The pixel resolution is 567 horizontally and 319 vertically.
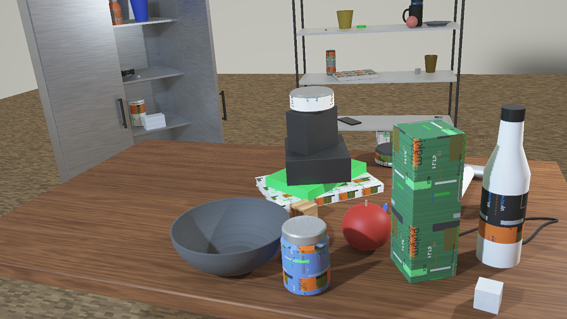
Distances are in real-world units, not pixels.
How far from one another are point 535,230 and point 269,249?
0.445 metres

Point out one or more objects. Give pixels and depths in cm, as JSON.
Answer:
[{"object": "box", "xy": [319, 166], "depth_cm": 90.5}, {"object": "bottle", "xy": [504, 193], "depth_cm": 65.6}, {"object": "can", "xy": [312, 99], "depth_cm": 89.0}]

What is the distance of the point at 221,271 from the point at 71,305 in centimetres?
127.8

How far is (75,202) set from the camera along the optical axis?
3.292 ft

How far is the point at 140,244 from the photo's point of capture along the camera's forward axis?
0.823 m

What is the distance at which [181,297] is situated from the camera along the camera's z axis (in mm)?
685

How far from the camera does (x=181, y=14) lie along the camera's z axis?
1.981 m

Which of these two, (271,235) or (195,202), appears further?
(195,202)

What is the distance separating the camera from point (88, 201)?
100.5 cm

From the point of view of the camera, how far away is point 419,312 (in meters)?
0.616

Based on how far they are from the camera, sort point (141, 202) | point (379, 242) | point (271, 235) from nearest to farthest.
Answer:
point (379, 242) → point (271, 235) → point (141, 202)

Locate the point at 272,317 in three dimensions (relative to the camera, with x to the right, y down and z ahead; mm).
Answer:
(-15, 211, 643)

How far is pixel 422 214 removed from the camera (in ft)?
2.088

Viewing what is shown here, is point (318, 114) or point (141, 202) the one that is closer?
point (318, 114)

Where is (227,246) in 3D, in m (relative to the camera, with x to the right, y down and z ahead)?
(-0.092, 0.143, 0.791)

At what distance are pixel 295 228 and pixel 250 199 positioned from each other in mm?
186

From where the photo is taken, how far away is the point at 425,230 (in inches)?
25.43

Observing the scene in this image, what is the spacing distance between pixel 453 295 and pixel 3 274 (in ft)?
2.340
